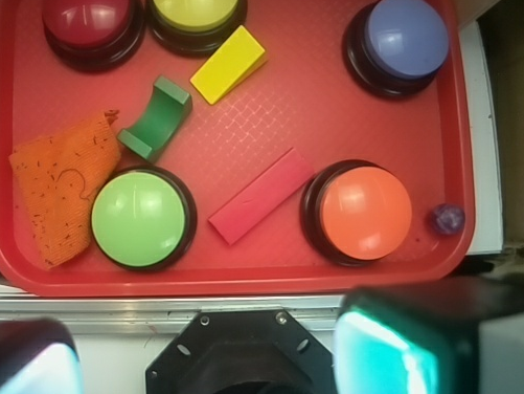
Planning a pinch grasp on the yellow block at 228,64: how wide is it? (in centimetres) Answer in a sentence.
The width of the yellow block at 228,64 is 3.2 centimetres.
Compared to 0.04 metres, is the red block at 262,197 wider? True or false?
false
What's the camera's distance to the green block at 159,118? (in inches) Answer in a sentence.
From the viewpoint of this photo, the green block at 159,118 is 11.0 inches away.
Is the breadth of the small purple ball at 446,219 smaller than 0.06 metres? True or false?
true
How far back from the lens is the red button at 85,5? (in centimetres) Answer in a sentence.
From where the picture was taken, the red button at 85,5 is about 26.1 centimetres away.
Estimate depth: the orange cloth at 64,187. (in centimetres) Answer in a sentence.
Along the camera's viewing axis, the orange cloth at 64,187 is 26.2 centimetres out.
